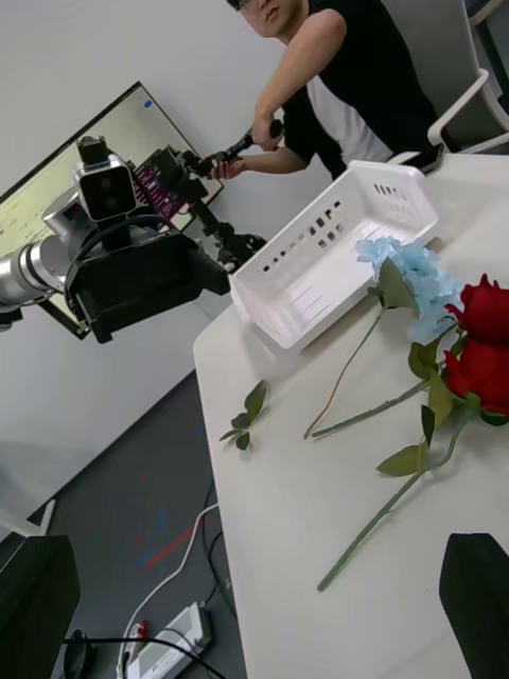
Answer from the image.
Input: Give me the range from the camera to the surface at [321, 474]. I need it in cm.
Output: about 53.4 cm
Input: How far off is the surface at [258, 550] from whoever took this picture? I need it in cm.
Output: about 52.4 cm
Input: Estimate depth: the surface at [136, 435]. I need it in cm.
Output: about 278.2 cm
